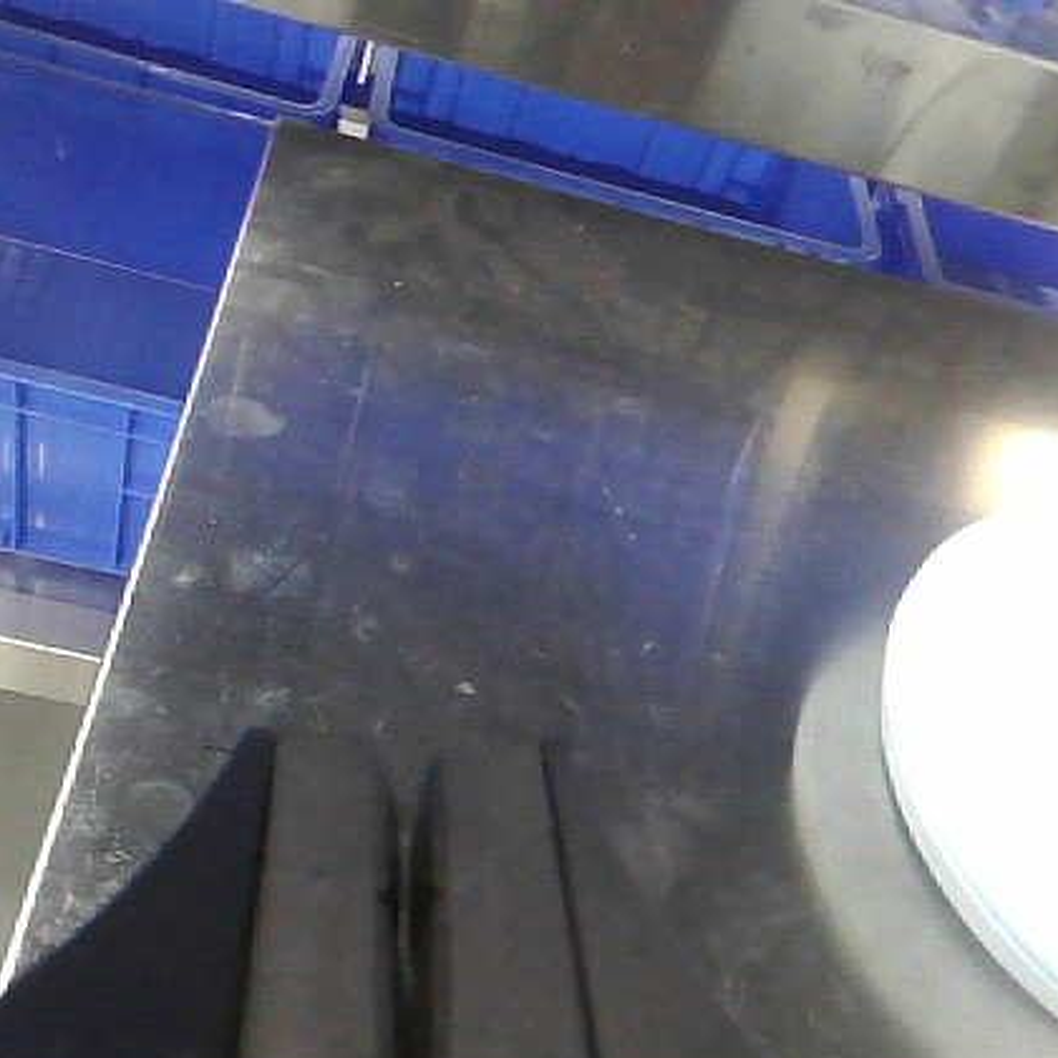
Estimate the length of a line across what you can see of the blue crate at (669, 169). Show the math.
True span ≈ 41.9 cm
Endpoints: (373, 89), (879, 227)
Apparent span = sqrt((879 - 373)^2 + (227 - 89)^2) = 524 px
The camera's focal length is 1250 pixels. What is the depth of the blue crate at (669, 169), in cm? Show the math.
Distance = focal length * true span / apparent span = 1250 * 41.9 / 524 = 100.0 cm
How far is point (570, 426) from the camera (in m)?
0.415
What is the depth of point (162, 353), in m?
0.972
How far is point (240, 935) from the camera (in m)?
0.085
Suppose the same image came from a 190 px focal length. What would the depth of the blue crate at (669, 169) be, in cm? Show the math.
Distance = focal length * true span / apparent span = 190 * 41.9 / 524 = 15.2 cm
